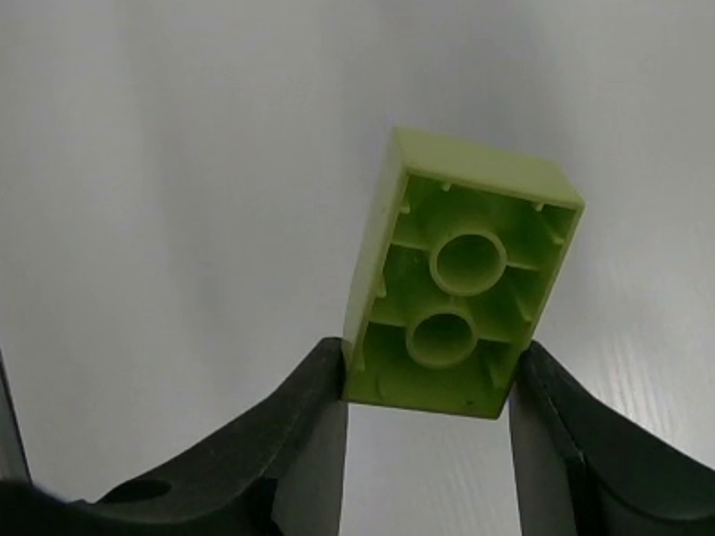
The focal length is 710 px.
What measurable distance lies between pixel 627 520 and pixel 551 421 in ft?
0.125

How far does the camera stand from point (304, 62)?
14.01 inches

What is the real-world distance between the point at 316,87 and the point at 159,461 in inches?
8.15

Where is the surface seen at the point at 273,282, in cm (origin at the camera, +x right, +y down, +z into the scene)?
(-4.1, 0.7, 36.2)

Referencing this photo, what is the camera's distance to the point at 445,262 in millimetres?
119

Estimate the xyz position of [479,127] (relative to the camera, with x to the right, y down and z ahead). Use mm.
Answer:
(58, -67, 334)

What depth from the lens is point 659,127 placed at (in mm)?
312

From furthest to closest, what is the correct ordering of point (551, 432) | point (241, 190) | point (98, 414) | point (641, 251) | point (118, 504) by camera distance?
point (98, 414) > point (241, 190) > point (641, 251) > point (551, 432) > point (118, 504)

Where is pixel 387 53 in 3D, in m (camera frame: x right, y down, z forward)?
(0.015, -0.105, 0.345)

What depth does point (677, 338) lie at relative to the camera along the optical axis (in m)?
0.312

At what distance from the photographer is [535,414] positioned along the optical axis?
10.8 cm

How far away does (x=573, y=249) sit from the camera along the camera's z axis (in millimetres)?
324

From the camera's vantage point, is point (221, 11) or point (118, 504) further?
point (221, 11)

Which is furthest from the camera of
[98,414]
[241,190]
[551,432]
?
[98,414]

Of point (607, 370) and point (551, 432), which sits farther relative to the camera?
point (607, 370)

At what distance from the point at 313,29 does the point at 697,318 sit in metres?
0.231

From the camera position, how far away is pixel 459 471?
340 millimetres

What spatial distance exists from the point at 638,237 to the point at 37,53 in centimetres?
32.4

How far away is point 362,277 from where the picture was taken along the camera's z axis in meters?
0.128

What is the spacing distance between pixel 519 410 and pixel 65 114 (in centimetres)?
33.6

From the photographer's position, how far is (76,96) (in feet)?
1.276

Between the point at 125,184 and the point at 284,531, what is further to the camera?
the point at 125,184

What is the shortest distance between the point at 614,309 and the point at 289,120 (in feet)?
0.599
